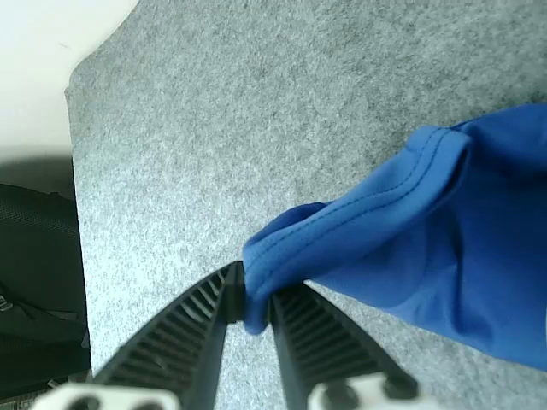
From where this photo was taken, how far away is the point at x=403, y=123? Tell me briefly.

0.219 metres or so.

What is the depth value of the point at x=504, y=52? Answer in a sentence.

I'd estimate 0.189 metres.

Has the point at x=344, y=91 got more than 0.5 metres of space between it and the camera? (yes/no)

no

